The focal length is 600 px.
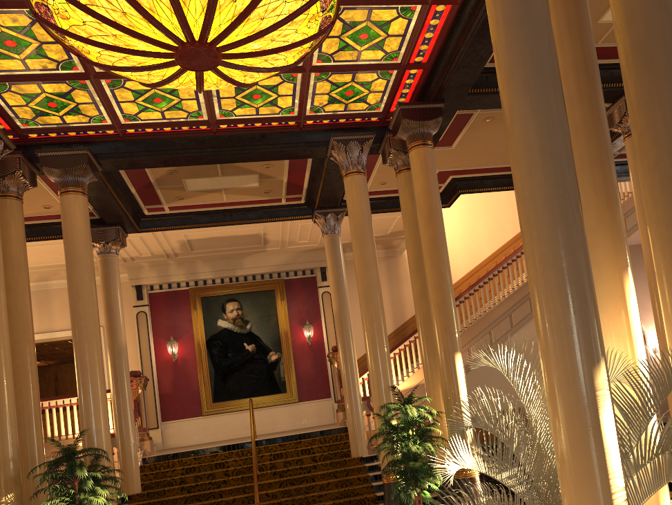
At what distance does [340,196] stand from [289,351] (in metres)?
6.10

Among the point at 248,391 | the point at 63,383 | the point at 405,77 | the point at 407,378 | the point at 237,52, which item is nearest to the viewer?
the point at 237,52

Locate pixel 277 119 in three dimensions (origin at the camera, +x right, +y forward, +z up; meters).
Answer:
(-0.85, 9.17, 1.86)

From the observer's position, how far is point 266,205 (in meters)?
12.6

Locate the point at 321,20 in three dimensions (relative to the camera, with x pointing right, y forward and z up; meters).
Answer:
(-0.16, 6.80, 2.37)

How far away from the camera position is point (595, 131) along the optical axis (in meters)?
4.37

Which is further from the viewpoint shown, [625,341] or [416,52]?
[416,52]

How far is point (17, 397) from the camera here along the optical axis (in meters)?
7.92

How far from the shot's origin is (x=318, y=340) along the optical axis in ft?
54.7

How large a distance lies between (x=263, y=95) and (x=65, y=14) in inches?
110

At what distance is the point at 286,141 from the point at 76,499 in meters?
5.67

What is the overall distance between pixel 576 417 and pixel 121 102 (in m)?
7.22

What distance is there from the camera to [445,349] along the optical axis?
7891 mm

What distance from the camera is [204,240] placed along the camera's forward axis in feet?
48.5

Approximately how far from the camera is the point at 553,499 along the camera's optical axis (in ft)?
11.2

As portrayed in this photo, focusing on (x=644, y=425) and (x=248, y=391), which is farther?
(x=248, y=391)

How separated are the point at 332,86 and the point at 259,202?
14.3ft

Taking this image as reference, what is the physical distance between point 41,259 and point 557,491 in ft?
45.5

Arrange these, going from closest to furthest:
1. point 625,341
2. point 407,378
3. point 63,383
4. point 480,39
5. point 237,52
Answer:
point 625,341, point 237,52, point 480,39, point 407,378, point 63,383

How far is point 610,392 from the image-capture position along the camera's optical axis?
3061 mm

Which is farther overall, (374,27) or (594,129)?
(374,27)

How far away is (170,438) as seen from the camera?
1552 cm

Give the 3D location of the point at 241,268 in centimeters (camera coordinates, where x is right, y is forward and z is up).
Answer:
(-252, 1658, -45)
